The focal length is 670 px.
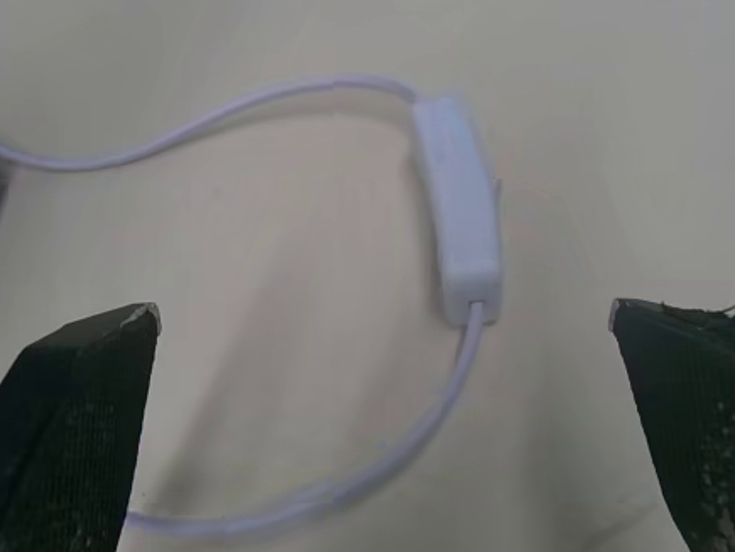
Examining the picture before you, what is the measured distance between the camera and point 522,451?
152mm

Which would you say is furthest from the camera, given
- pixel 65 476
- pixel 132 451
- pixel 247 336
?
pixel 247 336

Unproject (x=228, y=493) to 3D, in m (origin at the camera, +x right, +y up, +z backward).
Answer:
(-0.033, -0.051, -0.155)

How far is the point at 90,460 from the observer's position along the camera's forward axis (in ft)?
0.24

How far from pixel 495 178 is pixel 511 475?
0.09 m

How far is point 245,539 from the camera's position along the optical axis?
0.488ft

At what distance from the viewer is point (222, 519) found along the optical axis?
5.99 inches

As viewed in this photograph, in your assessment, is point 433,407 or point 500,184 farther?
point 500,184

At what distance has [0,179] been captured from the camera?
21.7 cm

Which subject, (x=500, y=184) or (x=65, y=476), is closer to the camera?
(x=65, y=476)

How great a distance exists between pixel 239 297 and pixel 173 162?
0.06 metres

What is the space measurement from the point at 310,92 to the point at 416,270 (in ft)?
0.26

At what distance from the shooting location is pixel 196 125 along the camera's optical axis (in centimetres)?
21.8

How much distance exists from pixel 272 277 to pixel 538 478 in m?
0.09

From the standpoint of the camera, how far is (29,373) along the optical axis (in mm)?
71

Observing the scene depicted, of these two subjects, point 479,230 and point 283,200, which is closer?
point 479,230

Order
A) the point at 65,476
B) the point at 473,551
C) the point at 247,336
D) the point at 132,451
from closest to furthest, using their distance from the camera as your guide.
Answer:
the point at 65,476, the point at 132,451, the point at 473,551, the point at 247,336

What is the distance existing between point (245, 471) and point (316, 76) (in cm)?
13.2

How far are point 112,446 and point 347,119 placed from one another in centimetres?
15.2

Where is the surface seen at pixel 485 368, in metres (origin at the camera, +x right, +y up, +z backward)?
(0.029, -0.023, -0.164)

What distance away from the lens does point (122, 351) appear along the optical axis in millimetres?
87

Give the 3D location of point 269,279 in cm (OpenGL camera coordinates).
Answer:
(-2.8, -0.1, -18.6)

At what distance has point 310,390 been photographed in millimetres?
167
